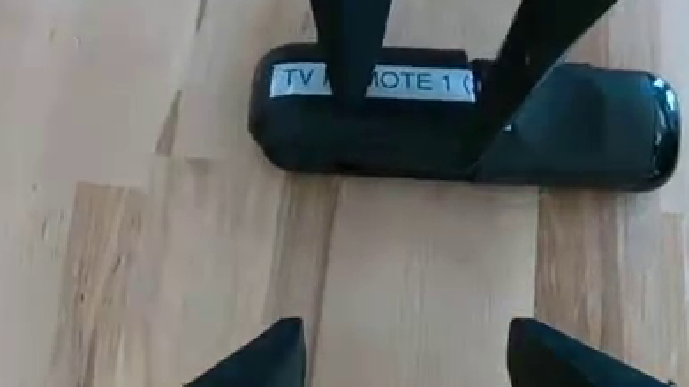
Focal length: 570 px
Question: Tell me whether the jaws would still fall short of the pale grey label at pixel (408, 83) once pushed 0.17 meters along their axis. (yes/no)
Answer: No.

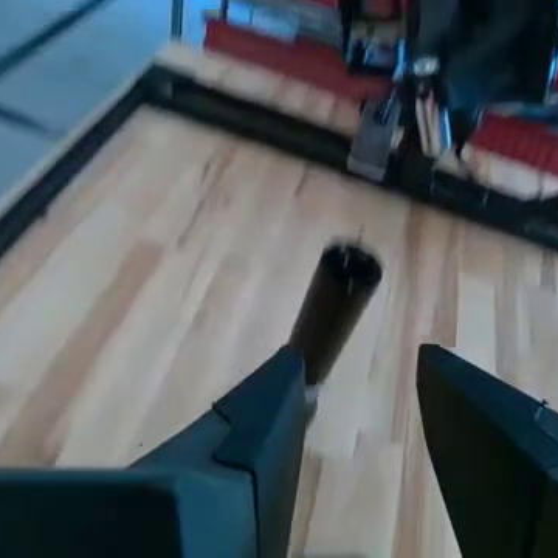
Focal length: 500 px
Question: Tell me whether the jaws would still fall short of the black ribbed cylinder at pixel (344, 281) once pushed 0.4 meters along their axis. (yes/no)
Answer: No.

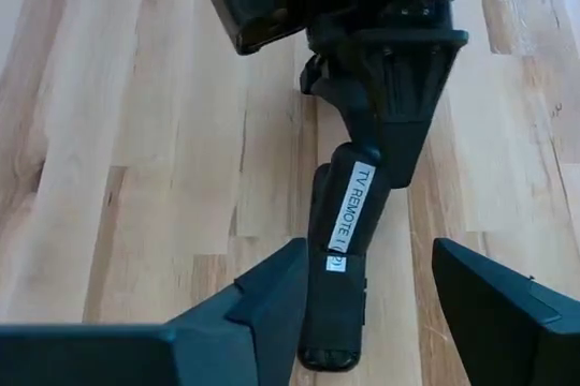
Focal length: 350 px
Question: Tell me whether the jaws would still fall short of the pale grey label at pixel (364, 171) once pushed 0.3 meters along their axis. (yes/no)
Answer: No.

